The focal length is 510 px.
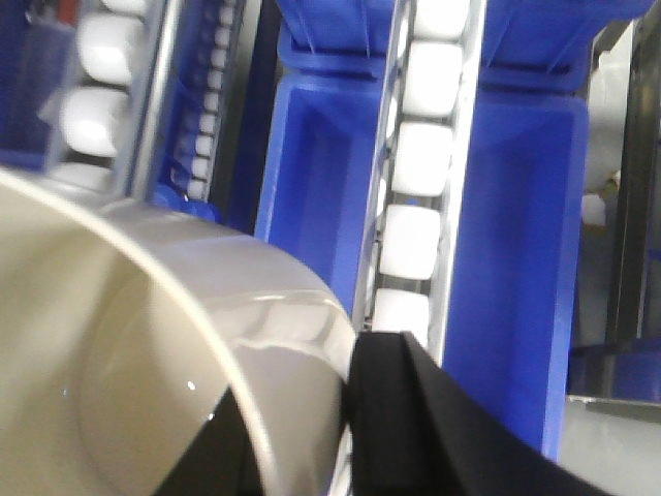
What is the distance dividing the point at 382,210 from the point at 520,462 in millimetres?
173

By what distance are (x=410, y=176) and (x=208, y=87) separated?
1.962ft

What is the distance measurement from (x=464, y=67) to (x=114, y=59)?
6.58 inches

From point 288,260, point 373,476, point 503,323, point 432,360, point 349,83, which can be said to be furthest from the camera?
point 503,323

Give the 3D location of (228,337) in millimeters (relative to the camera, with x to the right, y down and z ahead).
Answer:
(-15, 16, 76)

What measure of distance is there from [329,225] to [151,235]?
634mm

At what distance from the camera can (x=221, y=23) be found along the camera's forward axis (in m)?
0.754

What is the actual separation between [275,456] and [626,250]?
0.843m

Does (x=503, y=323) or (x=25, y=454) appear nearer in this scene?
(x=25, y=454)

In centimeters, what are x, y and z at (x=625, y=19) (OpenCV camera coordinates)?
(25.4, -18.3, 44.3)

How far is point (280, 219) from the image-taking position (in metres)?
0.638

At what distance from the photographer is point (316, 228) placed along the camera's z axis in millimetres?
725

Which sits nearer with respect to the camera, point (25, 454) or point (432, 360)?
point (432, 360)

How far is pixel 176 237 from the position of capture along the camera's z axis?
0.322ft

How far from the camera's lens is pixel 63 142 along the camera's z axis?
25.8 centimetres

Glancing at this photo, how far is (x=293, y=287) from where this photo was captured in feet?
0.365

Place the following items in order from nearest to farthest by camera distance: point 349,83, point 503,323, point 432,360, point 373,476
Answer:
point 373,476 → point 432,360 → point 349,83 → point 503,323

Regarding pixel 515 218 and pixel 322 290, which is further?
pixel 515 218

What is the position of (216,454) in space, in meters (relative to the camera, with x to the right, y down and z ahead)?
(-0.017, 0.034, 0.077)

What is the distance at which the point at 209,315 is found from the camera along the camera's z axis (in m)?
0.076

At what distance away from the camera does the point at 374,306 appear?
0.754 feet

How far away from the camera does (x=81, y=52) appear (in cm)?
30.5

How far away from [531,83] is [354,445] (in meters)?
0.554
